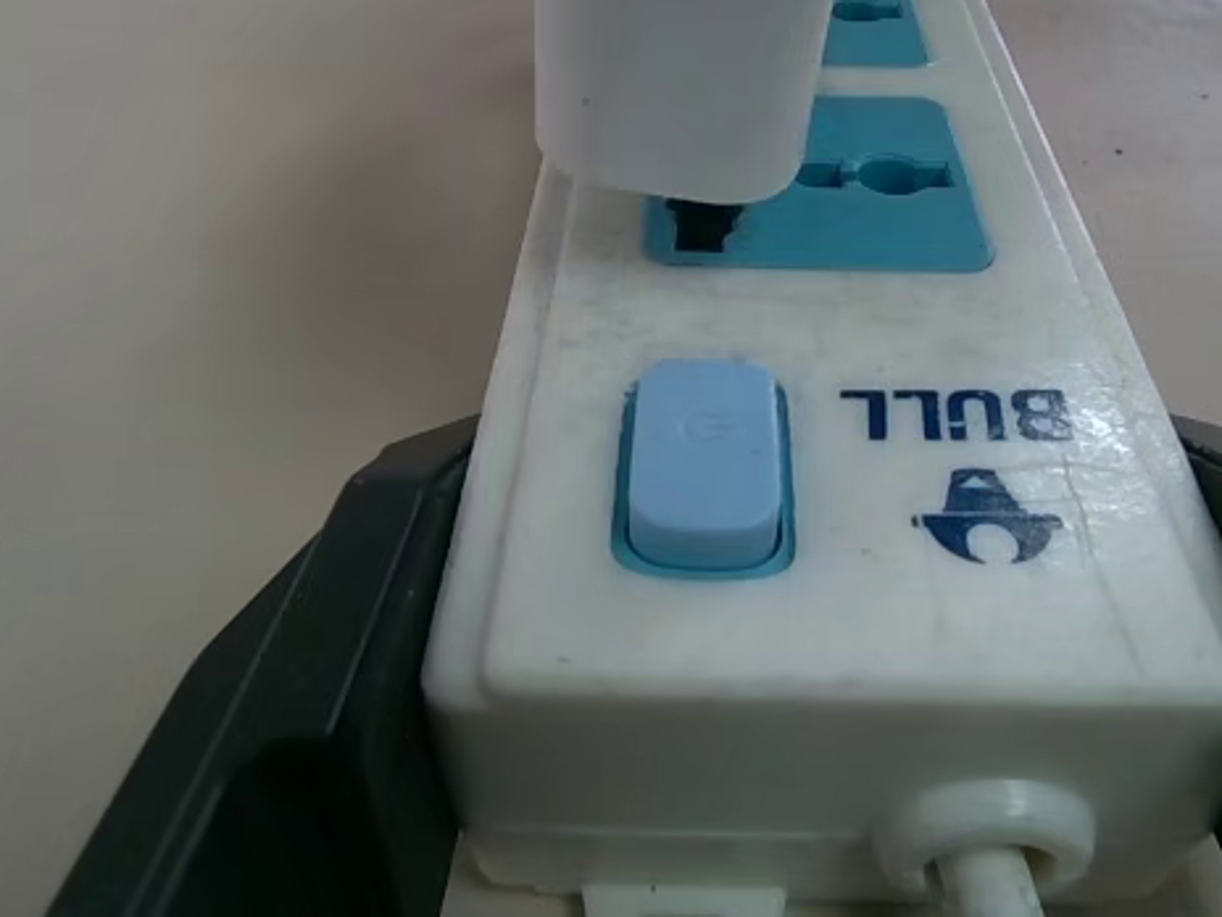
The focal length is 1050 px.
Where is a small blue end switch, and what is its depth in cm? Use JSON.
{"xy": [707, 451], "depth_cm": 7.6}
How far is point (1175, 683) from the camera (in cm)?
6.7
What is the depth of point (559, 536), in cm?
7.4
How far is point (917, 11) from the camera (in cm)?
14.3
